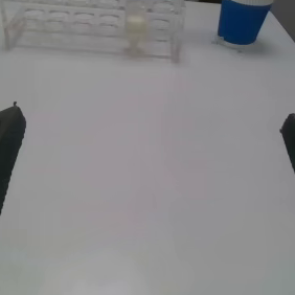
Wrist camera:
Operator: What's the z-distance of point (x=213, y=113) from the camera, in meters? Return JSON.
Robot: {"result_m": 0.390}
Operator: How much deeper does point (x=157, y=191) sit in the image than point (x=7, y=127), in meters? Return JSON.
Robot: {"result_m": 0.196}
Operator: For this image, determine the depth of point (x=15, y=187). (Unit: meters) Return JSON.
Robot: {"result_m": 0.281}
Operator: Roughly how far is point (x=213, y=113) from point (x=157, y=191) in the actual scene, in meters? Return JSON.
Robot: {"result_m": 0.137}
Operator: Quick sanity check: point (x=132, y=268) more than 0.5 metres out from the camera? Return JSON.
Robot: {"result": false}
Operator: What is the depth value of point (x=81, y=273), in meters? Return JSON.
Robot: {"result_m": 0.235}
